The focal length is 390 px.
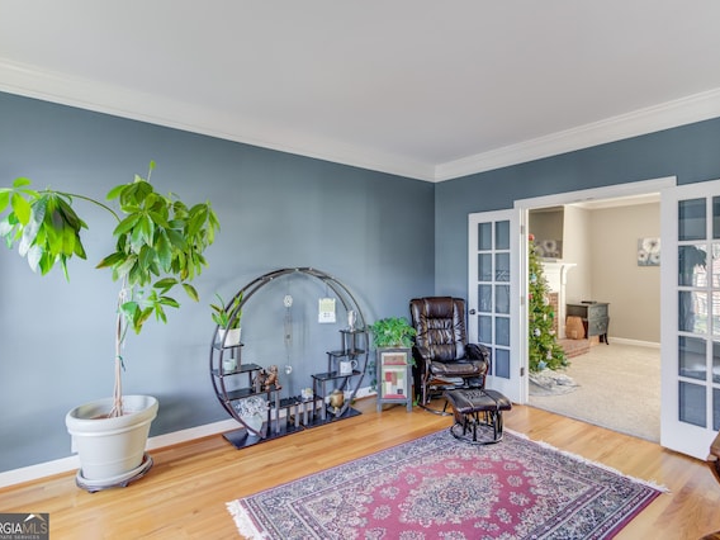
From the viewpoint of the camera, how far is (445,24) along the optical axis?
7.06 feet

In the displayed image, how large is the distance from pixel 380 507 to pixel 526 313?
271 centimetres

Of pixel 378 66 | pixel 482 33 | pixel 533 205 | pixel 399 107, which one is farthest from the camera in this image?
pixel 533 205

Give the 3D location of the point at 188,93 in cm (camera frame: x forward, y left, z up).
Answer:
(309, 133, 138)

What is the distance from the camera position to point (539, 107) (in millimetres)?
3190

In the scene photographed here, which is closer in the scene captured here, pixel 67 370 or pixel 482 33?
pixel 482 33

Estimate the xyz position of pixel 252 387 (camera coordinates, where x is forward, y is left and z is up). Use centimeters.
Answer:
(342, 92, -102)

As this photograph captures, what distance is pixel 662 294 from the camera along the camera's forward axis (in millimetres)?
3107

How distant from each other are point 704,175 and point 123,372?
4.74 meters

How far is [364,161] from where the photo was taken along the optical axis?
4.45m

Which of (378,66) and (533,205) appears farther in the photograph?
(533,205)

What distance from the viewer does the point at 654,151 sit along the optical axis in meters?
3.21

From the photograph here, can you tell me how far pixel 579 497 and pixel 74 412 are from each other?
3360mm

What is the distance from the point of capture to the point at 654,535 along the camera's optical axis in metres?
2.06

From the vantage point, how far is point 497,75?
2.70m

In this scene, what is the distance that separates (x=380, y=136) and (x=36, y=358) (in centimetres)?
338

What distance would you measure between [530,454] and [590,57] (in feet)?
9.35

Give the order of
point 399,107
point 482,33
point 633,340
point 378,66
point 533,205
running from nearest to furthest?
point 482,33
point 378,66
point 399,107
point 533,205
point 633,340

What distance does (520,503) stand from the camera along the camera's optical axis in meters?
2.35

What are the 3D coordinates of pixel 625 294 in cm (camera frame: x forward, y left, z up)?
(734, -513, -48)

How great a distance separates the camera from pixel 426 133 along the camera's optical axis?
3893mm

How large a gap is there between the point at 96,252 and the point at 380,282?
2783 millimetres
